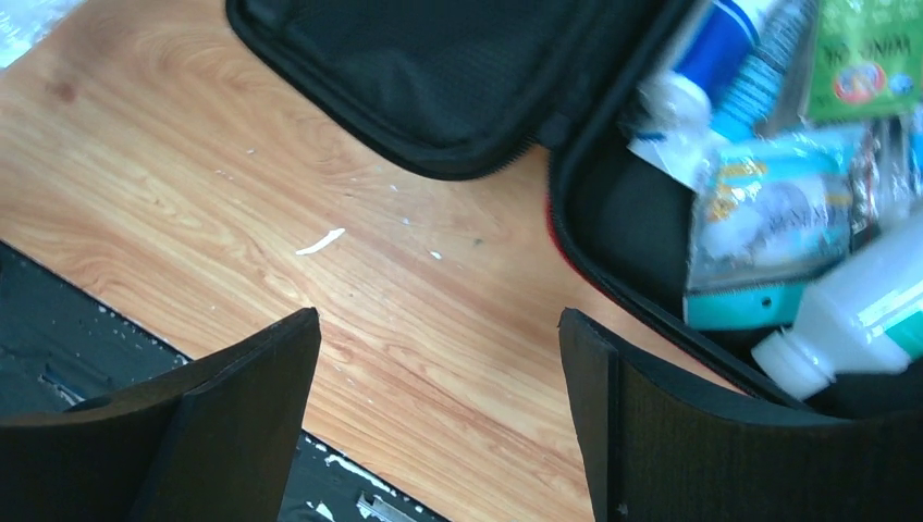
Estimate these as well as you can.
Please say which is closer to the gripper's fingertips: the teal-edged packet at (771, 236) or the green sachet.
teal-edged packet
Judging by the photo, is the white bottle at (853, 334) left of the gripper fingertips or right of them?
right
Toward the white bottle in the image: is the teal-edged packet moved up or down?
down
